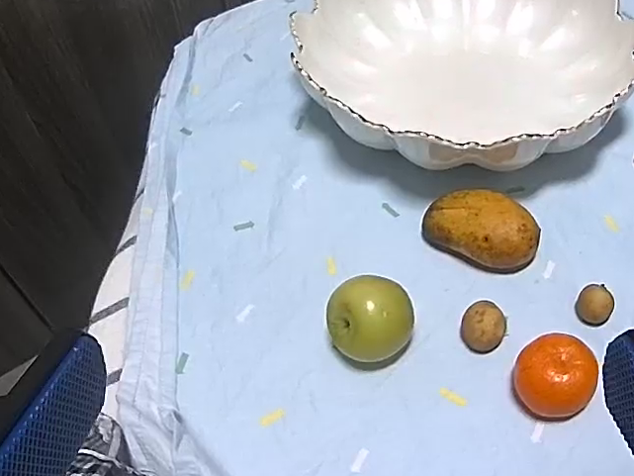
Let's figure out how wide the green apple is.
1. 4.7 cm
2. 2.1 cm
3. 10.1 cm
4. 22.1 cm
1. 4.7 cm
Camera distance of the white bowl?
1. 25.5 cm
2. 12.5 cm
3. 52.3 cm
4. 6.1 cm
3. 52.3 cm
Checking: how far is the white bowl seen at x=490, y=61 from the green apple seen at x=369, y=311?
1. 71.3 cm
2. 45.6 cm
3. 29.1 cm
3. 29.1 cm
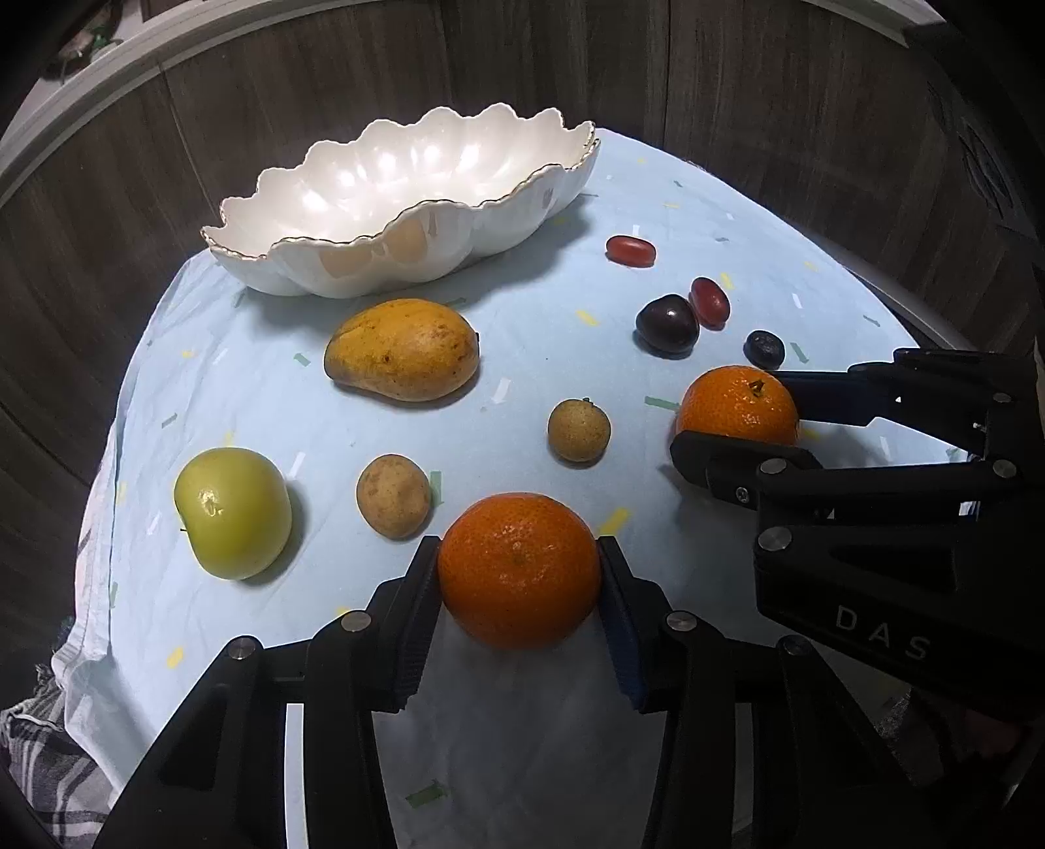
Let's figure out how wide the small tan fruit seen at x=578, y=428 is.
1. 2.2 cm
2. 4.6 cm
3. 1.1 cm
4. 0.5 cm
1. 2.2 cm
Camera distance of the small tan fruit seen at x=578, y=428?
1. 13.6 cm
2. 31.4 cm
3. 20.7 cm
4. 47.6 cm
1. 13.6 cm
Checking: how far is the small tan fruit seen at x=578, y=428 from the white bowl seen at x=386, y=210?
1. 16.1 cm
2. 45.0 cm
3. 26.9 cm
3. 26.9 cm
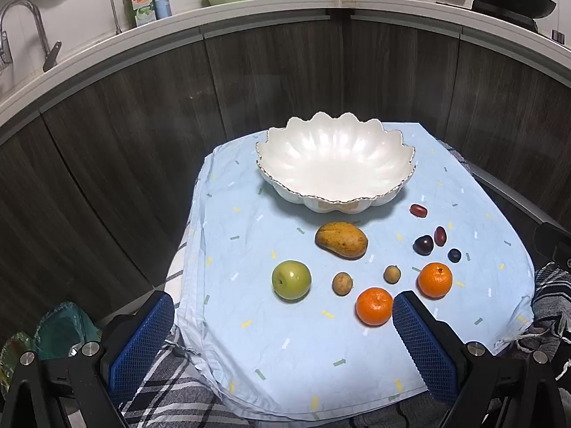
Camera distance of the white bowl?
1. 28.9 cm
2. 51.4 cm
2. 51.4 cm
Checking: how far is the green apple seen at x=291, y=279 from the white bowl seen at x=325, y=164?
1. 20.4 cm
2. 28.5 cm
2. 28.5 cm
